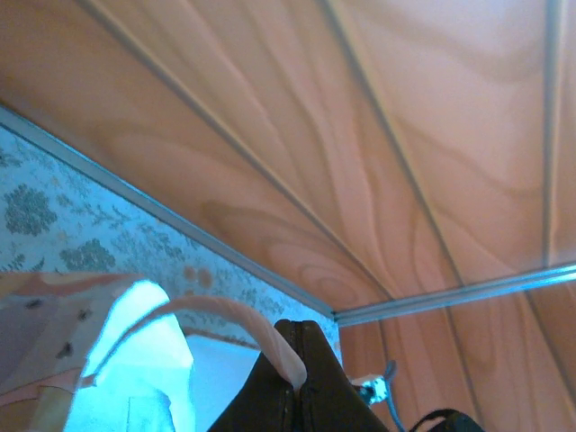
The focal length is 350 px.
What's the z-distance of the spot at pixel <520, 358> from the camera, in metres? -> 0.877
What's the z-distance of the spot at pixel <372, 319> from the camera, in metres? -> 1.114
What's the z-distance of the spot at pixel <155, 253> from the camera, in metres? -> 0.554
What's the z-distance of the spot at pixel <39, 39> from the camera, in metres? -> 0.371
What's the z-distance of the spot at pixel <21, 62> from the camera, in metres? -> 0.391
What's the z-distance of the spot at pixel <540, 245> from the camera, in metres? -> 0.812
